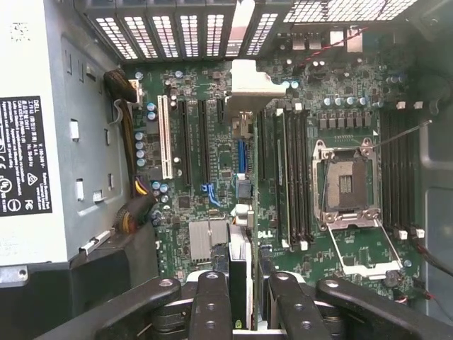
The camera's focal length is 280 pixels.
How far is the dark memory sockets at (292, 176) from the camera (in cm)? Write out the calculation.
True span ≈ 15.2 cm
Endpoints: (290, 102), (295, 244)
Span in the image = √((295 - 290)² + (244 - 102)²) = 142 px
Depth = focal length × true span / span in the image = 280 × 15.2 / 142 = 30.0 cm
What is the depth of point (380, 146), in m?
0.32
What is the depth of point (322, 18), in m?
0.26
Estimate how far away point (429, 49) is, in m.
0.29
